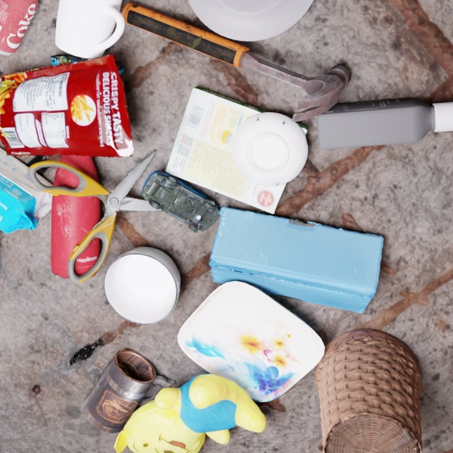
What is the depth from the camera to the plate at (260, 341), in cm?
104.5
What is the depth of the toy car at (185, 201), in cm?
100.7
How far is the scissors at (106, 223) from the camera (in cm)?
100.3
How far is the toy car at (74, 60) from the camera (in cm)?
98.7
